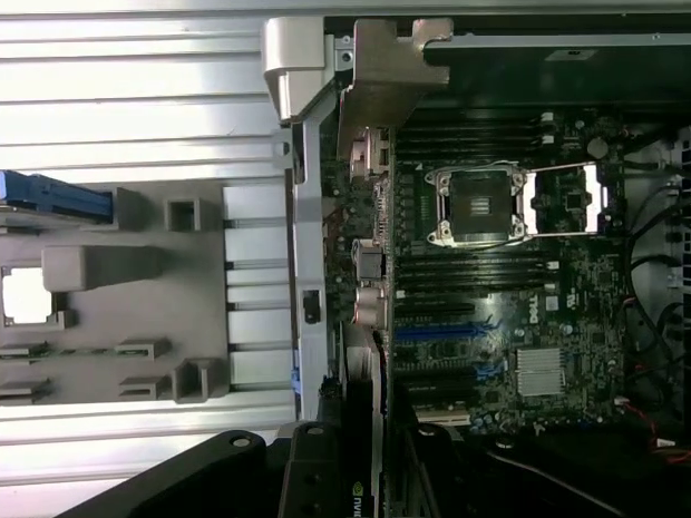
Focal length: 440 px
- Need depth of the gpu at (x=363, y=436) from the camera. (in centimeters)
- about 12.8 centimeters
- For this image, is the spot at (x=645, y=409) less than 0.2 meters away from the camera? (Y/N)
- N
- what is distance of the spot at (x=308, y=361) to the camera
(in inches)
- about 10.2 inches
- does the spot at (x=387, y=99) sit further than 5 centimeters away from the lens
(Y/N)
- Y
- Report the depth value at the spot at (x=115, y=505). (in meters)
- about 0.074 meters
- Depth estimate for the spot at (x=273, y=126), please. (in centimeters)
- about 42.0 centimeters
